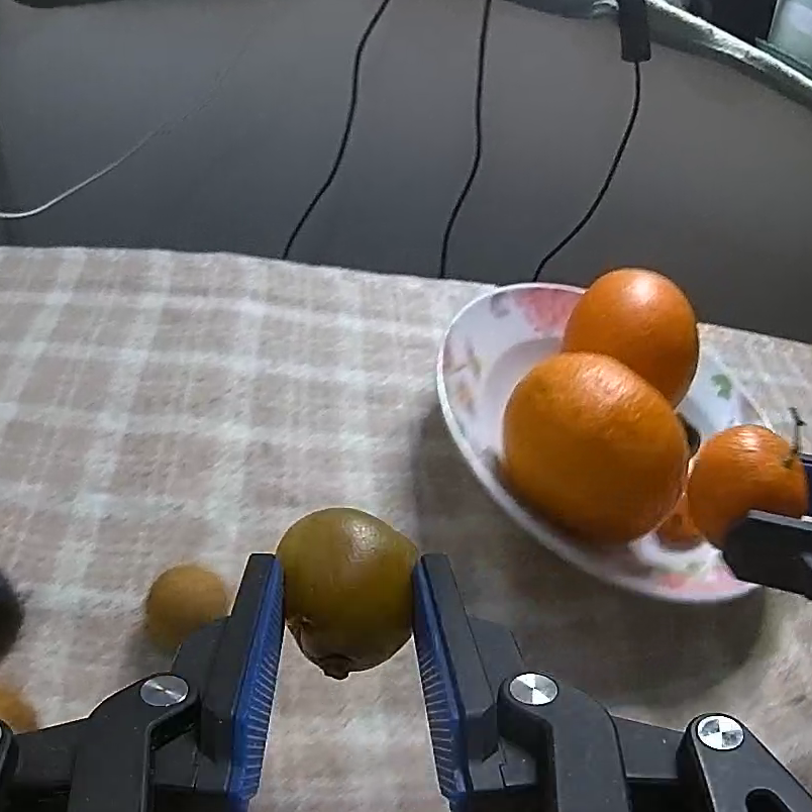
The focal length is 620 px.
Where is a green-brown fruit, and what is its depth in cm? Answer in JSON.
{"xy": [346, 564], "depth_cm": 11.5}
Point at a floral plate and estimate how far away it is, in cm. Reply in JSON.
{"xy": [503, 331], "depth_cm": 28.0}
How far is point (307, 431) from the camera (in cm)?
24.9
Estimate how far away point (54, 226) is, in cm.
45.3
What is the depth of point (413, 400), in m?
0.27
